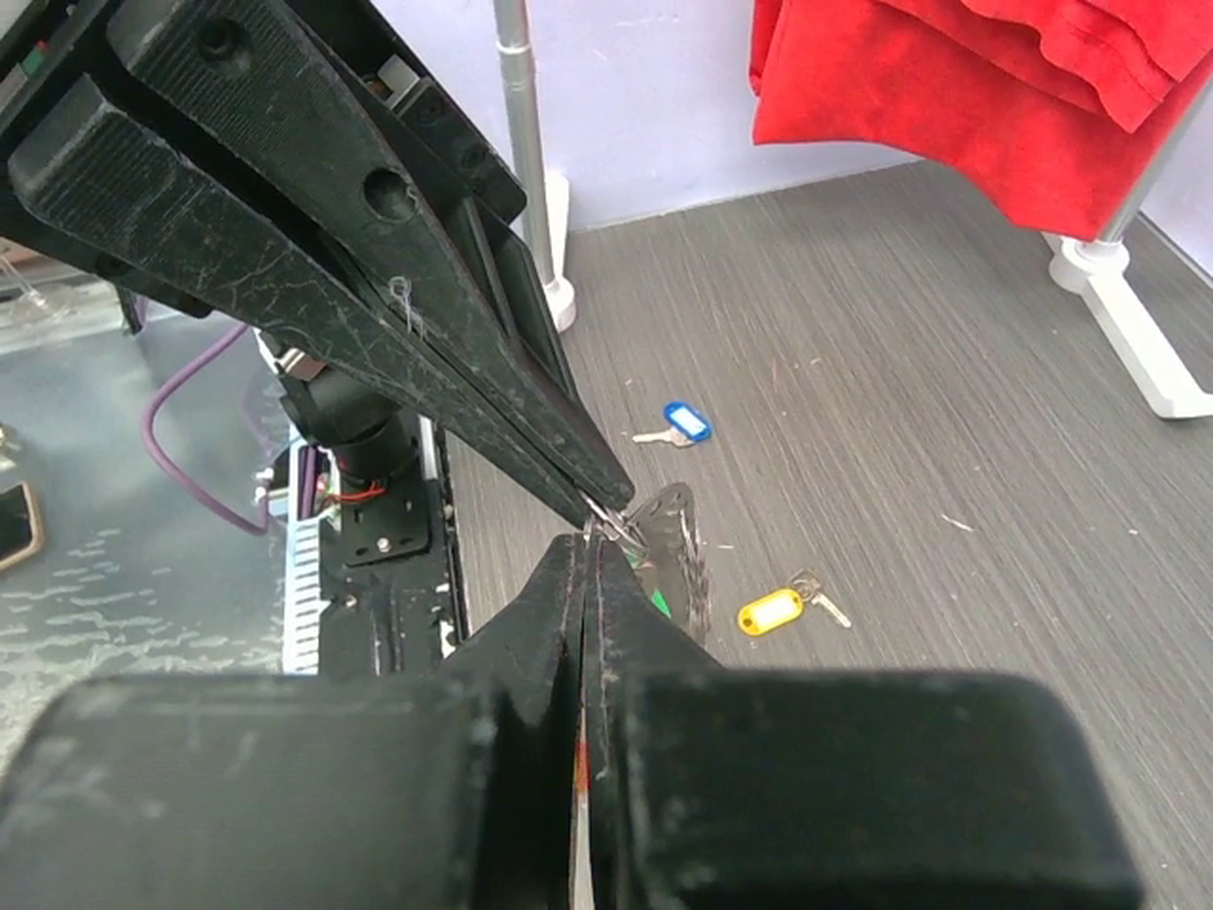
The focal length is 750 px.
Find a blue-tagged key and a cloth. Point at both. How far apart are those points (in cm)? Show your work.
Blue-tagged key: at (685, 418), depth ≈ 63.0 cm
Cloth: at (861, 71), depth ≈ 55.9 cm
Offset across the image ≈ 28.8 cm
Depth offset = 63.0 - 55.9 = 7.1 cm
Distance = √(offset across the image² + depth offset²) = √(28.8² + 7.1²) = 29.7 cm
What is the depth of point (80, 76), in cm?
11.0
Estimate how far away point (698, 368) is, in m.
0.67
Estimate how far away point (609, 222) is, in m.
0.85
